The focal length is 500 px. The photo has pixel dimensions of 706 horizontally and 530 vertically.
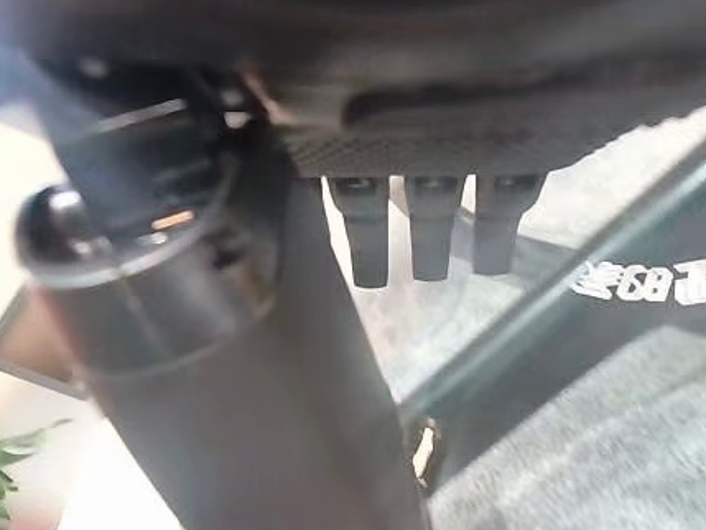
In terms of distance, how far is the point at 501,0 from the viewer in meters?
0.049

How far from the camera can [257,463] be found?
0.075 metres

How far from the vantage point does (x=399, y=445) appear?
95 millimetres

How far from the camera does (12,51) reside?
56 mm

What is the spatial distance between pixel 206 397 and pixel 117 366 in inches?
0.46

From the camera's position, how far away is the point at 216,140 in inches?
2.51

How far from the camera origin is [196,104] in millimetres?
63

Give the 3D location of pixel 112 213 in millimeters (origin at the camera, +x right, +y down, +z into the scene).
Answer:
(-29, -6, 64)

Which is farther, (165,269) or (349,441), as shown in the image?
(349,441)

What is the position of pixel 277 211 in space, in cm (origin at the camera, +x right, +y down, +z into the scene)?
(-1.0, -0.7, 6.8)

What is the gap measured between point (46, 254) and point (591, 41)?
6.7cm

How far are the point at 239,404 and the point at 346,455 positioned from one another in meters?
0.022

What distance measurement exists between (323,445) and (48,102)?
5.7 cm

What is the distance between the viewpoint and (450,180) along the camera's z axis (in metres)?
0.092

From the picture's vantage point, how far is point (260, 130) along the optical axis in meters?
0.068

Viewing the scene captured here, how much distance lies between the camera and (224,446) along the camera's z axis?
0.073 metres

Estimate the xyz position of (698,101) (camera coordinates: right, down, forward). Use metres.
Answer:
(0.042, -0.020, 0.060)

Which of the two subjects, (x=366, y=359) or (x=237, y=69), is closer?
(x=237, y=69)

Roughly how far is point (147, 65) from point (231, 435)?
0.048m

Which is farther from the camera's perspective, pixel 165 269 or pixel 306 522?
pixel 306 522
